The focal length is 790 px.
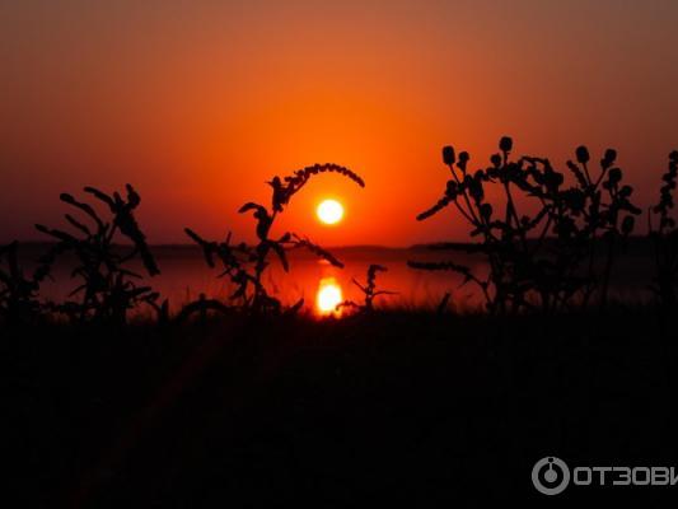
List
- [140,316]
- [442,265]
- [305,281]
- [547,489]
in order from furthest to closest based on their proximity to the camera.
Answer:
[305,281] > [140,316] > [442,265] > [547,489]

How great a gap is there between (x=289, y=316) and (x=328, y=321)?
185cm

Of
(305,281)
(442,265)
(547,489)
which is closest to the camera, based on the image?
(547,489)

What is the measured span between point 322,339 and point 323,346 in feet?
1.03

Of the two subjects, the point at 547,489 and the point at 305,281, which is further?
the point at 305,281

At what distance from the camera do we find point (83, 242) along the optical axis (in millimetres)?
4208

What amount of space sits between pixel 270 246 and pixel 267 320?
521mm

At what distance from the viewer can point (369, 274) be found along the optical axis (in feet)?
22.2

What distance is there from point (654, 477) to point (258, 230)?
2.53 metres

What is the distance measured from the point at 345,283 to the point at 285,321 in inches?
194

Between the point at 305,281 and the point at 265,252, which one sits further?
the point at 305,281

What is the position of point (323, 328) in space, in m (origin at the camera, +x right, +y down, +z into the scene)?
(-0.11, 0.53, 5.64)

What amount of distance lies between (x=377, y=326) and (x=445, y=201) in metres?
1.40

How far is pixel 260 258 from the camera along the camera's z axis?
4.61 metres

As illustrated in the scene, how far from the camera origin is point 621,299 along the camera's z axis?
947cm

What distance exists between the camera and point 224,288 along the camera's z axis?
877 cm

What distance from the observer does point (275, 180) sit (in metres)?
4.75

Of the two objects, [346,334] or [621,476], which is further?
[346,334]

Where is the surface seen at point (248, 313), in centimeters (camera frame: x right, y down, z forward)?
(-53, 34, 461)

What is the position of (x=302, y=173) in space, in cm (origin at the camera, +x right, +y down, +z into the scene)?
(-23, -49, 484)

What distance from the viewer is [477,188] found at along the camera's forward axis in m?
5.01

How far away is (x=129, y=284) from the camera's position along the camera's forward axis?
4634 mm

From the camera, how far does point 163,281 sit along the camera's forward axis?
2207cm
